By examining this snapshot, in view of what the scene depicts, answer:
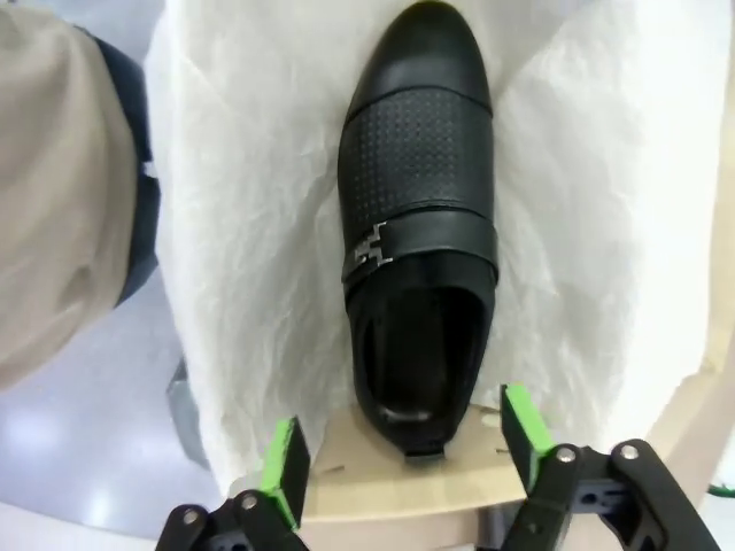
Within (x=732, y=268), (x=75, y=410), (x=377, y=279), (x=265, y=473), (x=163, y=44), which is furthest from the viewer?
(x=75, y=410)

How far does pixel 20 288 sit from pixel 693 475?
0.737 metres

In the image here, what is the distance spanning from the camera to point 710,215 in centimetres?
28.2

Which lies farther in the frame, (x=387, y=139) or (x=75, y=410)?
(x=75, y=410)

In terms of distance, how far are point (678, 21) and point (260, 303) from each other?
0.299m

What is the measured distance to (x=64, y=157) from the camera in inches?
9.14

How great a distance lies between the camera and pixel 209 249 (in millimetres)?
165

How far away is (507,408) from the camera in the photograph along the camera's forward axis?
13.2 centimetres

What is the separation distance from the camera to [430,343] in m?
0.212

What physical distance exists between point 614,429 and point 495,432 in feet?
0.272

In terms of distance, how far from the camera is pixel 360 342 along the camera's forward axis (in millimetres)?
208

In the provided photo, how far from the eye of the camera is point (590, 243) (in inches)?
7.87

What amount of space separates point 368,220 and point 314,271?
0.067 m

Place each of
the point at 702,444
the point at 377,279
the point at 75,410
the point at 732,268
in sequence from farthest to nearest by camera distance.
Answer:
the point at 75,410, the point at 702,444, the point at 732,268, the point at 377,279

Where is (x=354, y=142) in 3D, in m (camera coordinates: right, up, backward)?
(-0.010, 0.081, -0.232)

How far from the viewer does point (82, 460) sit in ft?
3.449

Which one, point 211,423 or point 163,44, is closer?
point 163,44

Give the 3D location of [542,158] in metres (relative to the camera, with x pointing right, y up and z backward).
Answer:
(0.101, 0.073, -0.224)

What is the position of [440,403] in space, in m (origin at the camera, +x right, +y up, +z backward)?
(0.038, -0.066, -0.219)

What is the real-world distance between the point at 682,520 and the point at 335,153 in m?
0.257

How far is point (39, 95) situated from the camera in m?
0.199

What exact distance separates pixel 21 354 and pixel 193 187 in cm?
26.3

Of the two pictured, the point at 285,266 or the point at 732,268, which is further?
the point at 732,268
